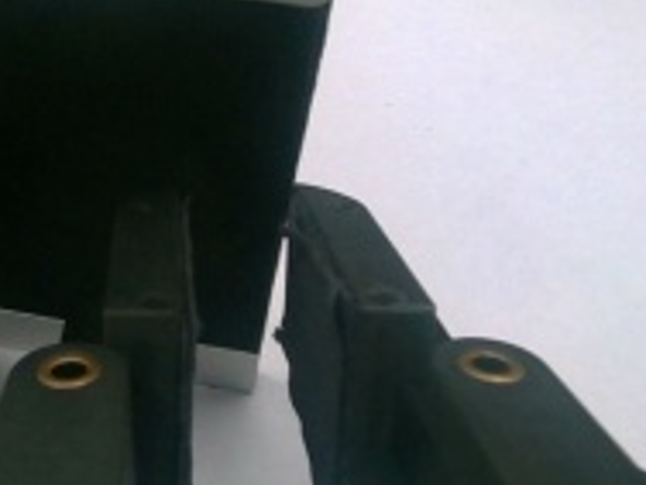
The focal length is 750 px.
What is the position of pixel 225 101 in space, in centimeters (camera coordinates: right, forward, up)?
(-1.1, 8.5, 1.6)

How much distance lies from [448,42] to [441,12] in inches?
0.84

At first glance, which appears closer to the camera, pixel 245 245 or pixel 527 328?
pixel 245 245

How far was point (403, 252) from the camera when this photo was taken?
22.3cm

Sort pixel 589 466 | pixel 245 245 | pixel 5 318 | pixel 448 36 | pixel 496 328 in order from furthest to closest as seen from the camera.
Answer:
pixel 448 36
pixel 496 328
pixel 5 318
pixel 245 245
pixel 589 466

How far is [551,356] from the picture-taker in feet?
0.686

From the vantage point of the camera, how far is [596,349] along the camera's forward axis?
213mm

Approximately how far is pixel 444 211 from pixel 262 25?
165 millimetres

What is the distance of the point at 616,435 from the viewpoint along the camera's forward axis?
0.197m

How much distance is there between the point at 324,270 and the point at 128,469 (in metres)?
0.034

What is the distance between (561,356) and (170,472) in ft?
0.499

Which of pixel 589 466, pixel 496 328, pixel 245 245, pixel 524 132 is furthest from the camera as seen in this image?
pixel 524 132

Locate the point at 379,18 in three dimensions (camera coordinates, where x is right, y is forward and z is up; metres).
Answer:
(0.021, 0.298, 0.088)

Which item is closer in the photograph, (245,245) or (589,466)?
(589,466)

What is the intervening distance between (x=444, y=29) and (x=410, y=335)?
0.242 meters

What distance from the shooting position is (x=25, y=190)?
11.1 centimetres

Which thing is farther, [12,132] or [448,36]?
[448,36]

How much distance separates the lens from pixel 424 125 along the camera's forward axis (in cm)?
26.0

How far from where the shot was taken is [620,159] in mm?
264

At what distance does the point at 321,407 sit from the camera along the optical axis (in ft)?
0.284

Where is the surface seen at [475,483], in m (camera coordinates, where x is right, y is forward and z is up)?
(0.012, 0.065, -0.019)

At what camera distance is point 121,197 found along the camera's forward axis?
107 millimetres
